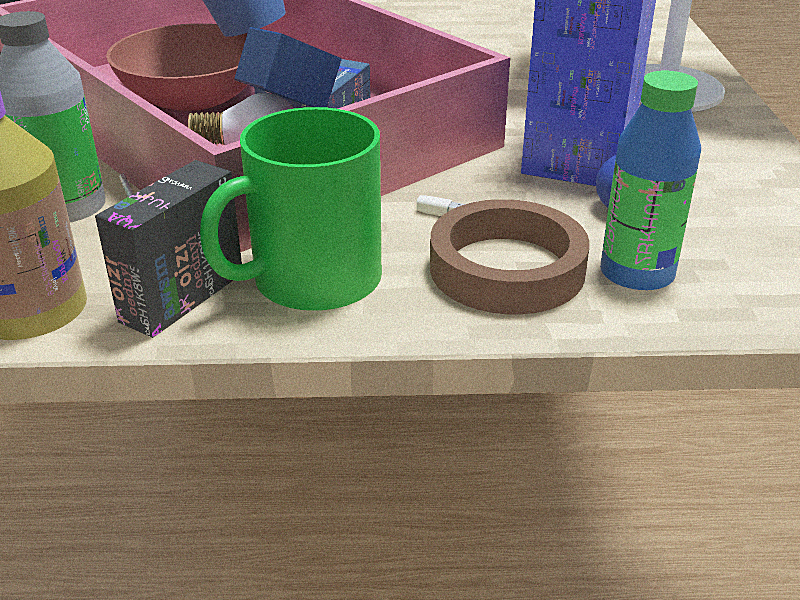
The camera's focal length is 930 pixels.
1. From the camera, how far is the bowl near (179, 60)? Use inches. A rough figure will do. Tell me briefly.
The depth of the bowl near (179, 60) is 34 inches.
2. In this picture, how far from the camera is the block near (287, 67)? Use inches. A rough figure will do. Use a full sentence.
The distance from the camera to the block near (287, 67) is 26 inches.
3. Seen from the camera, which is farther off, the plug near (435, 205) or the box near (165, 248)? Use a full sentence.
Between the plug near (435, 205) and the box near (165, 248), the one lying at greater depth is the plug.
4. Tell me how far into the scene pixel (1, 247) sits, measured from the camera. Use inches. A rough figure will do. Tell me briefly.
The camera is separated from pixel (1, 247) by 20 inches.
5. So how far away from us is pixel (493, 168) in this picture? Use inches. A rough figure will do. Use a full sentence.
From where the picture was taken, pixel (493, 168) is about 28 inches away.
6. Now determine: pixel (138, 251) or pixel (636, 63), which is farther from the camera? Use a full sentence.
Between pixel (138, 251) and pixel (636, 63), the greater distance from the camera belongs to pixel (636, 63).
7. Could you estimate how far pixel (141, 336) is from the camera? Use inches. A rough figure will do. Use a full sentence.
From the viewpoint of this photo, pixel (141, 336) is 21 inches away.
